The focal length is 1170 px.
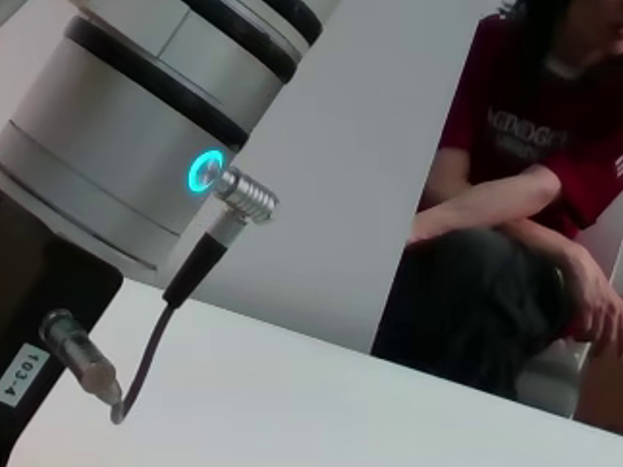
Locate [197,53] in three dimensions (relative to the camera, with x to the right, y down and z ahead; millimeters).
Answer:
(-27, -42, 276)

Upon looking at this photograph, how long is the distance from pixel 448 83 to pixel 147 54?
53.2 cm

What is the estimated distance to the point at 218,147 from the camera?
0.944ft

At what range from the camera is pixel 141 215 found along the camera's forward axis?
28.2 centimetres

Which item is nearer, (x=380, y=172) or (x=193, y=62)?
(x=193, y=62)

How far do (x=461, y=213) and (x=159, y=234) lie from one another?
60.89 inches

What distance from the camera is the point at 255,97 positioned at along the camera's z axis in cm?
29.0

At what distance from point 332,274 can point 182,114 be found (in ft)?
1.810

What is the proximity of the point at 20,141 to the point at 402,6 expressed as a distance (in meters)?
0.532

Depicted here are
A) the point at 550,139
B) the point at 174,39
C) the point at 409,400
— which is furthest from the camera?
the point at 550,139

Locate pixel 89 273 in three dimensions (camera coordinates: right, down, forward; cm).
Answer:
(-5.5, 1.0, 28.9)

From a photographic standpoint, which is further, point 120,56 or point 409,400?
point 409,400

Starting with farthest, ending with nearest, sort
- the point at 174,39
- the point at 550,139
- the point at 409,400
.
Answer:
the point at 550,139 → the point at 409,400 → the point at 174,39

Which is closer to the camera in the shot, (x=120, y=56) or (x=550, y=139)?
(x=120, y=56)

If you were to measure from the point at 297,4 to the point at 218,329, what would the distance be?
1.596 feet

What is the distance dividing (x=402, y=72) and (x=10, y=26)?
270 mm

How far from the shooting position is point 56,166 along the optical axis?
10.87 inches

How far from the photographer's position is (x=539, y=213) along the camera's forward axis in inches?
73.37

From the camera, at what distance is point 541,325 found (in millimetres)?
1903

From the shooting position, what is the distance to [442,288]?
182.6cm

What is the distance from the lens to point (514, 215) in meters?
1.815

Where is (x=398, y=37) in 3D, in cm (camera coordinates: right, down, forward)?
(5.6, -12.8, 78.6)

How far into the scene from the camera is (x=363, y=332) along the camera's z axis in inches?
32.78
